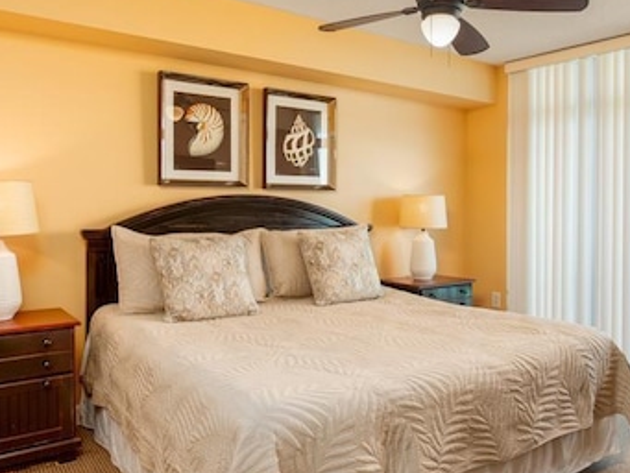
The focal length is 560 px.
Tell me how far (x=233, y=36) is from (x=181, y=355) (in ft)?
6.99

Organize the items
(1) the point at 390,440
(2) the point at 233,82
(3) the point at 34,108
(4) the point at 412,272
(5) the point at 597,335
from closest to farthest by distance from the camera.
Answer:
(1) the point at 390,440
(5) the point at 597,335
(3) the point at 34,108
(2) the point at 233,82
(4) the point at 412,272

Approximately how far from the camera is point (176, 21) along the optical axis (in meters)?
3.33

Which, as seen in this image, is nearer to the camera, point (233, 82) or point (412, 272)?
point (233, 82)

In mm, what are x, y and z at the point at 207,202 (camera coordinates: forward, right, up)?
(3734, -694, 233)

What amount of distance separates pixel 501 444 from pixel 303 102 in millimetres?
2779

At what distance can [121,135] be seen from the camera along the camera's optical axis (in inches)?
139

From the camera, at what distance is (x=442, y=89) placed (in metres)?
4.58

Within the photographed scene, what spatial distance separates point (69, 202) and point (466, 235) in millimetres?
3492

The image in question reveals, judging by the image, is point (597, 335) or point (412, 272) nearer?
point (597, 335)

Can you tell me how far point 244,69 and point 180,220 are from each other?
3.78 ft

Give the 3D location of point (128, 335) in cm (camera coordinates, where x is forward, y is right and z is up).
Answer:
(280, -88, -46)

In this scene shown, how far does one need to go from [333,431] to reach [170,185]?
92.2 inches

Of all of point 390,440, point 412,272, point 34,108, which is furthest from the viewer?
point 412,272

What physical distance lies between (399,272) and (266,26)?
234cm

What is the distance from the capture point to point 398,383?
2.03 meters

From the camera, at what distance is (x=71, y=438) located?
2.98m

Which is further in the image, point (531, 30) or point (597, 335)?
point (531, 30)

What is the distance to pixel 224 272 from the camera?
315 cm

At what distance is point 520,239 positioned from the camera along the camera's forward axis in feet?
15.8

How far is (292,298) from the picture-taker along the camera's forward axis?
371 centimetres

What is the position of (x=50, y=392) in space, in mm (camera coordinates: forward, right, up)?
(2925, -1287, -757)

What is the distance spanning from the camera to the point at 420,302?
3560 mm
